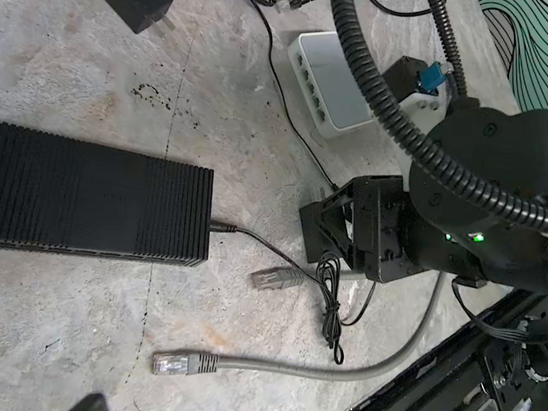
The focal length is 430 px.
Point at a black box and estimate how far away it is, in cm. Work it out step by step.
Pixel: (66, 196)
Edges: (85, 253), (95, 144)
Apparent span = √((95 - 85)² + (253 - 144)²) = 109 px
Physical span ≈ 6.7 cm
Distance = focal length · physical span / apparent span = 430 · 6.7 / 109 = 26.4 cm
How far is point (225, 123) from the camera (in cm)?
38.2
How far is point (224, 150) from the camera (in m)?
0.374
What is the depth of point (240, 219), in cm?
36.3
